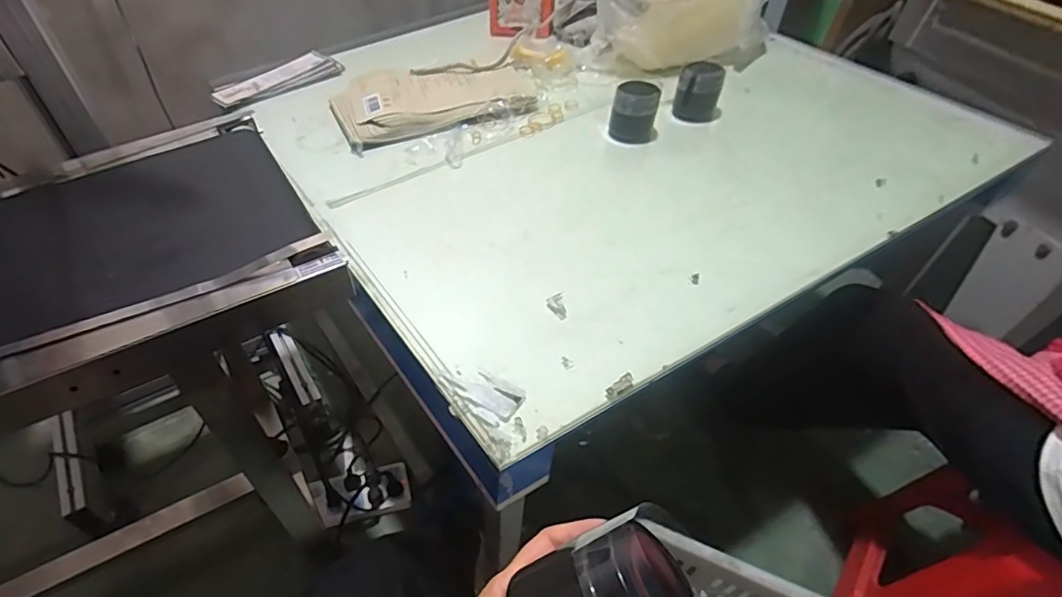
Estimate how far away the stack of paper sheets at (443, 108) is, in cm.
97.9
